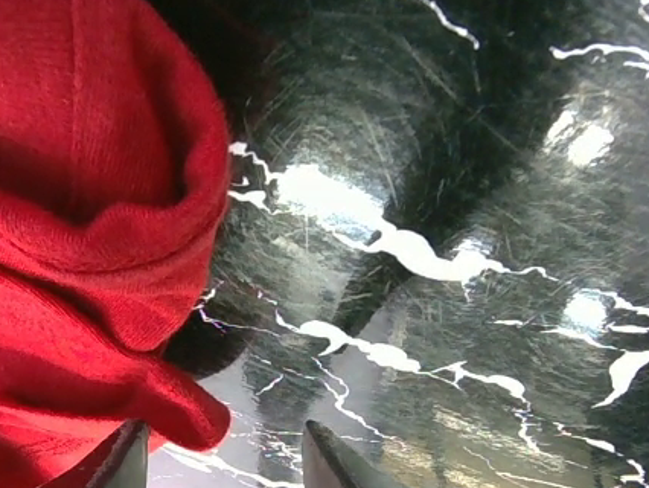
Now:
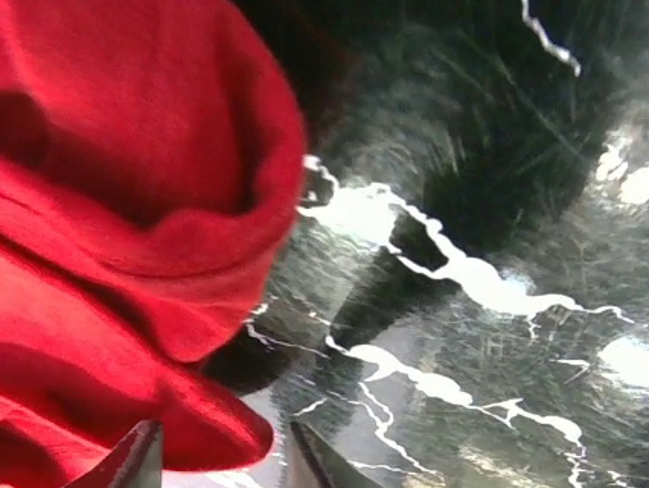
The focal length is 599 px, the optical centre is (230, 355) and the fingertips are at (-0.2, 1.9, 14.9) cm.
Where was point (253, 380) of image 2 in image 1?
[211, 363]
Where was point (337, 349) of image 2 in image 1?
[287, 328]
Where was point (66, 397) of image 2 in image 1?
[31, 394]
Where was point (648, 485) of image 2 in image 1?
[591, 433]
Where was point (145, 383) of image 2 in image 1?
[107, 374]
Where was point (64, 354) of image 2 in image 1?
[24, 351]
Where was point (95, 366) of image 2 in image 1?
[56, 361]
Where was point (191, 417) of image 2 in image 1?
[155, 404]
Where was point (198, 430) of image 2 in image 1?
[162, 415]
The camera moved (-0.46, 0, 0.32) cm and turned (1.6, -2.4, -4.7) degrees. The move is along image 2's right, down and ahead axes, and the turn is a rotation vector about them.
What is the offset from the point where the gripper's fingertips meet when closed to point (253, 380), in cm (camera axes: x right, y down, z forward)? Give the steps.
Match in image 1: (211, 363)
Lens distortion: small
With the camera's turn undone = (211, 363) rotated by (-1.6, 2.4, 4.7) degrees = (235, 379)
Disparity in x = 235 - 253 = -18 px
Pixels from centre = 235 - 230 = 5 px
Depth = (focal length * move right - pixels from centre * move ahead) / disparity = (599 * (-0.46) - 5 * 0.32) / (-18) = (-275.54 - 1.6) / (-18) = -277.14 / (-18) = 15.4 cm
Right of the camera = (x - centre x) * depth / focal length = (253 - 230) * 15.4 / 599 = 0.6 cm
Down from the camera = (y - centre y) * depth / focal length = (380 - 355) * 15.4 / 599 = 0.6 cm
Offset = (right, down, depth) - fingertips = (0.6, 0.6, 15.4) - (-0.2, 1.9, 14.9) = (0.8, -1.3, 0.5) cm
Between the fingers? maybe
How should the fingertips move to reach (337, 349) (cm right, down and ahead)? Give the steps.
Match in image 1: (287, 328)
Lens distortion: small
With the camera's turn undone = (287, 328) rotated by (-1.6, 2.4, 4.7) degrees = (314, 350)
Disparity in x = 314 - 337 = -23 px
Pixels from centre = 314 - 230 = 84 px
Depth = (focal length * move right - pixels from centre * move ahead) / disparity = (599 * (-0.46) - 84 * 0.32) / (-23) = (-275.54 - 26.88) / (-23) = -302.42 / (-23) = 13.1 cm
Right of the camera = (x - centre x) * depth / focal length = (337 - 230) * 13.1 / 599 = 2.3 cm
Down from the camera = (y - centre y) * depth / focal length = (349 - 355) * 13.1 / 599 = -0.1 cm
Offset = (right, down, depth) - fingertips = (2.3, -0.1, 13.1) - (-0.2, 1.9, 14.9) = (2.5, -2.0, -1.8) cm
Between the fingers? no
